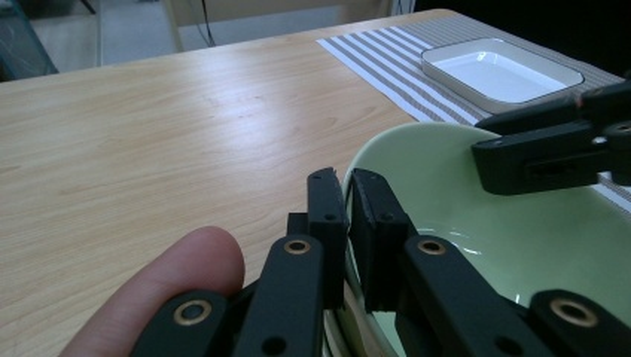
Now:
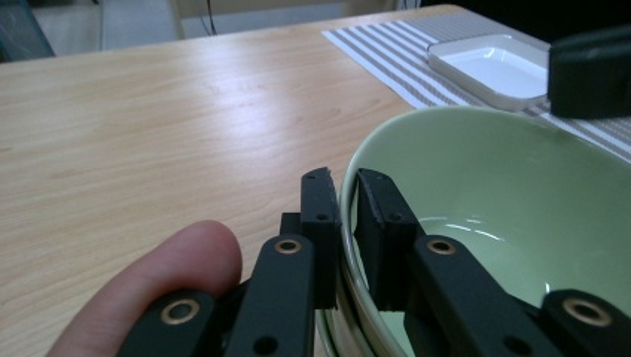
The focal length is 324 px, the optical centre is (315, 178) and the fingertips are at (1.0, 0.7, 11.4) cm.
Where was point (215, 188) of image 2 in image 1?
[217, 200]
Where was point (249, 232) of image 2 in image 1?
[251, 243]
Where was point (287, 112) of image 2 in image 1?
[285, 122]
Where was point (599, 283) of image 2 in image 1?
[580, 290]
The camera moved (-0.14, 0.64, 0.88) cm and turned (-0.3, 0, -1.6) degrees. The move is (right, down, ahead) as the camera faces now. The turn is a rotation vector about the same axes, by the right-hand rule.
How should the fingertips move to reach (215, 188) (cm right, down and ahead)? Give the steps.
In image 1: (217, 200)
Lens distortion: small
Without the rotation = (217, 200) rotated by (0.3, 0, 1.6) degrees = (216, 196)
Disparity in y = 196 - 188 = 8 px, too small to triangulate
Estimated depth: about 25.1 cm
Right of the camera = (x - centre x) * depth / focal length = (215 - 315) * 25.1 / 324 = -7.7 cm
Down from the camera = (y - centre y) * depth / focal length = (188 - 178) * 25.1 / 324 = 0.8 cm
Offset = (right, down, depth) - fingertips = (-7.7, 0.8, 25.1) - (1.0, 0.7, 11.4) = (-8.7, 0.1, 13.7) cm
Would closing now pinch that exact spot? no
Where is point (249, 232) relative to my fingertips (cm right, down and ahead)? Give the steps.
In image 1: (251, 243)
Lens distortion: small
Without the rotation = (251, 243) rotated by (0.3, 0, 1.6) degrees = (249, 239)
Disparity in y = 239 - 232 = 7 px, too small to triangulate
Estimated depth: about 22.2 cm
Right of the camera = (x - centre x) * depth / focal length = (249 - 315) * 22.2 / 324 = -4.5 cm
Down from the camera = (y - centre y) * depth / focal length = (232 - 178) * 22.2 / 324 = 3.7 cm
Offset = (right, down, depth) - fingertips = (-4.5, 3.7, 22.2) - (1.0, 0.7, 11.4) = (-5.5, 3.0, 10.8) cm
Would closing now pinch that exact spot? no
